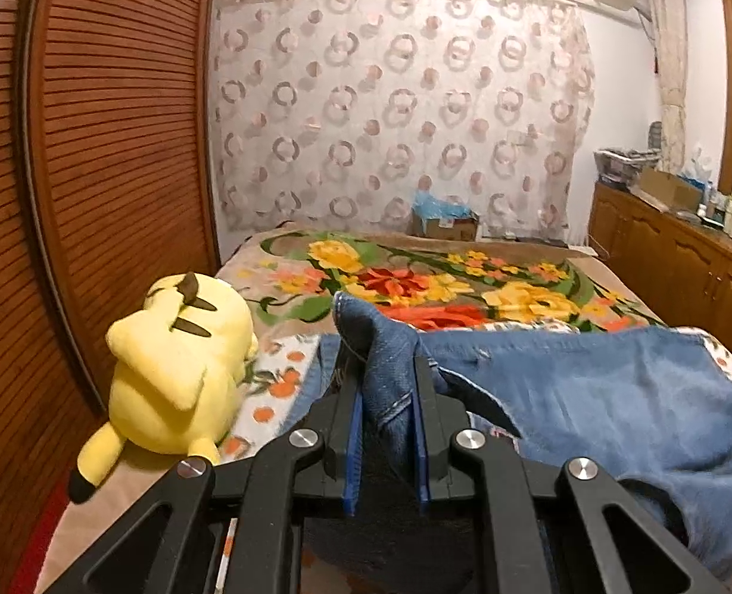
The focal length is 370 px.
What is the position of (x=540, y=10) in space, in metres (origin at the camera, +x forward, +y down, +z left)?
(1.479, -1.656, -0.991)

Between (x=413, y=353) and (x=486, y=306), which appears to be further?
(x=486, y=306)

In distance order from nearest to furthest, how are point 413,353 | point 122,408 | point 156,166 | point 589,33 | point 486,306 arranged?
1. point 413,353
2. point 122,408
3. point 156,166
4. point 486,306
5. point 589,33

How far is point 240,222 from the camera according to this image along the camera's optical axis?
2.18m

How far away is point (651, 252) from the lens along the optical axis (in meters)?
1.49

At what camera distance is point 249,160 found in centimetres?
199.2

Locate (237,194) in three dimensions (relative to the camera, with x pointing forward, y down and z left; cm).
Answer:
(209.3, -61.3, 78.3)

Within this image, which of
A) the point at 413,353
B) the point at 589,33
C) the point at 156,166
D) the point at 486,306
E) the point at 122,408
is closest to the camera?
the point at 413,353

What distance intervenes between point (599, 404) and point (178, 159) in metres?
1.13

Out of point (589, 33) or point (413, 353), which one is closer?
point (413, 353)

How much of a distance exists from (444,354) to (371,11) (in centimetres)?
199.5

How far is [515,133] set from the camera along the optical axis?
1859 mm

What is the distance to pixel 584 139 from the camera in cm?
184.6

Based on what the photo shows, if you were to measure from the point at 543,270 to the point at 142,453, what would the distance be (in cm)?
135.8

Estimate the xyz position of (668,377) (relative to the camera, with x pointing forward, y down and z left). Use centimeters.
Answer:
(32.3, 10.1, -35.6)

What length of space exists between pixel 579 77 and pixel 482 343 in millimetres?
2166

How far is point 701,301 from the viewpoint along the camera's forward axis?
1124 millimetres

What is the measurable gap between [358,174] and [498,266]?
1063mm

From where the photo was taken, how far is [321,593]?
17.4 cm

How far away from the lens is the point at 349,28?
1.62 m

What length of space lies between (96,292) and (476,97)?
1.99m

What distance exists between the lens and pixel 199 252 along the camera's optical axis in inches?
44.07

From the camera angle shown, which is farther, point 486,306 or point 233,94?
point 233,94
